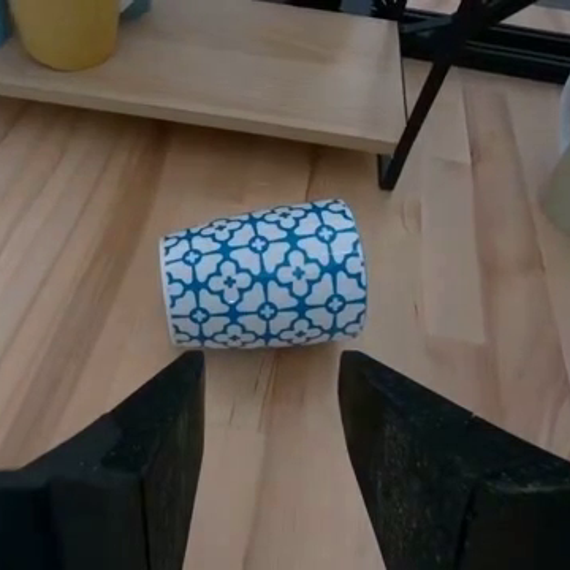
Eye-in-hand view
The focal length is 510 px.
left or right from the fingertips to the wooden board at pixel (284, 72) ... right
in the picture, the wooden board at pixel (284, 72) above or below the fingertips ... above
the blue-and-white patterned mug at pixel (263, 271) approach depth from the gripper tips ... 16 centimetres
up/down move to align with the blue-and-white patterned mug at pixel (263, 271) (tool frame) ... 3 centimetres down
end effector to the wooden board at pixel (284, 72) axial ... 38 centimetres
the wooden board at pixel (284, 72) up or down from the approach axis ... up
